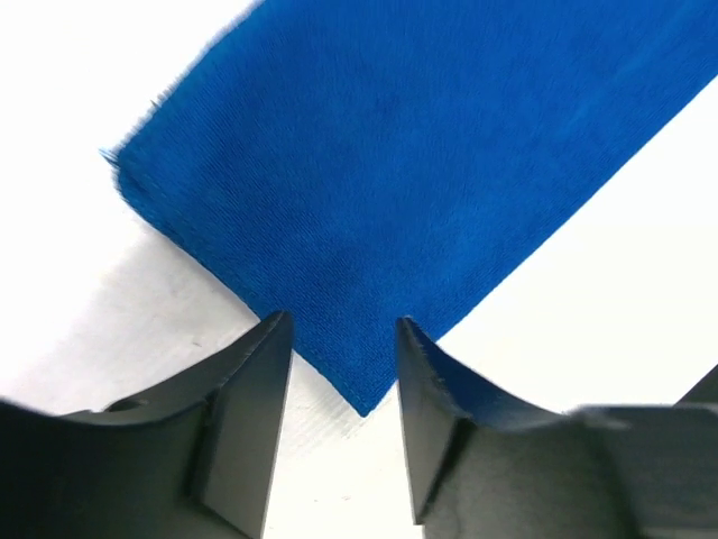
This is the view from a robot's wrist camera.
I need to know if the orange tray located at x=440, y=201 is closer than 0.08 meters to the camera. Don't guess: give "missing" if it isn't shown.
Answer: missing
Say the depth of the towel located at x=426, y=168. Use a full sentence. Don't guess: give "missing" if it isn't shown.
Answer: The towel located at x=426, y=168 appears at a camera distance of 0.183 meters.
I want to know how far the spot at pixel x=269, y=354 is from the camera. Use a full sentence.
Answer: In camera coordinates, the spot at pixel x=269, y=354 has a depth of 0.123 meters.
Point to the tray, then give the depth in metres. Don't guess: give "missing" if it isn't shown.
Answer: missing
